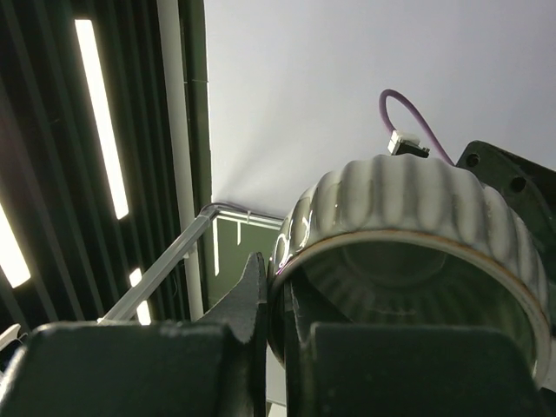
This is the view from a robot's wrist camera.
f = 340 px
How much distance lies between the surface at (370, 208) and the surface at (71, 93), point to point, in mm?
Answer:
2164 mm
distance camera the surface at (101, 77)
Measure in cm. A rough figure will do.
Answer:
193 cm
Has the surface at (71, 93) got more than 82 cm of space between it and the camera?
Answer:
yes
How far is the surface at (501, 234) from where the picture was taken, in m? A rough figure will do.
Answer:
0.10 m
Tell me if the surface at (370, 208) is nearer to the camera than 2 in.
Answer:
no
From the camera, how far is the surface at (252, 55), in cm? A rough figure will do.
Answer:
79 cm
